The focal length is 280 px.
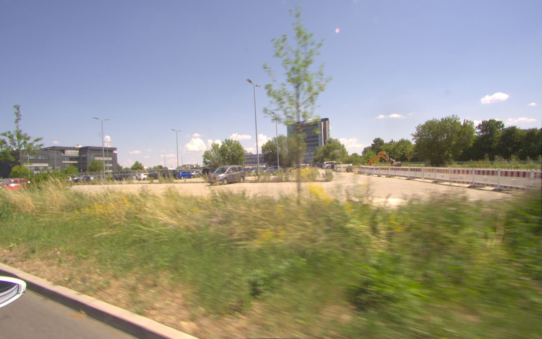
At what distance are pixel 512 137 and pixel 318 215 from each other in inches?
3022

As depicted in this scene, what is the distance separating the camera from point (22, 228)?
247 inches

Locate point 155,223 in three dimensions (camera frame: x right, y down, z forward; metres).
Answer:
(-2.34, 0.95, 5.58)

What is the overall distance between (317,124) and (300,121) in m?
0.48

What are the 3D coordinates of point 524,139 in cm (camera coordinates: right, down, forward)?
(5334, -719, 5851)

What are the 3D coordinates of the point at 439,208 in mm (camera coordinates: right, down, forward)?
(2384, 454, 3934)

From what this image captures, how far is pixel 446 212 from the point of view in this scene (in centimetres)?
366

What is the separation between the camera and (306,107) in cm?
585

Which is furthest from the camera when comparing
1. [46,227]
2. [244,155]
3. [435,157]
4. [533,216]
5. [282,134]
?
[244,155]

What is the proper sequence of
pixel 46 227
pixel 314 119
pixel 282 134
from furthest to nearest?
pixel 282 134
pixel 46 227
pixel 314 119

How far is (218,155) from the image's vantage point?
2918 inches

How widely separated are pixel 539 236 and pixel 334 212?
252 cm

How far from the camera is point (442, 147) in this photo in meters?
39.9

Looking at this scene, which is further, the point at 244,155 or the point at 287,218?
the point at 244,155

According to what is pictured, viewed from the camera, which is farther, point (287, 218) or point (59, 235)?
point (59, 235)

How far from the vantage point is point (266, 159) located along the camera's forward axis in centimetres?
6544

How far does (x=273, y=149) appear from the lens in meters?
66.3

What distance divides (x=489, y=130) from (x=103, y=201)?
8235 cm

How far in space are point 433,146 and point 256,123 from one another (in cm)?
2750

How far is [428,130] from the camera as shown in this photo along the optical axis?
41906 millimetres

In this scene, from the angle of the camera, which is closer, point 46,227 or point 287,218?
point 287,218

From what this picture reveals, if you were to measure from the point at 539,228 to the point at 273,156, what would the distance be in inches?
2476

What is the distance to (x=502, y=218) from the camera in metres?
3.94
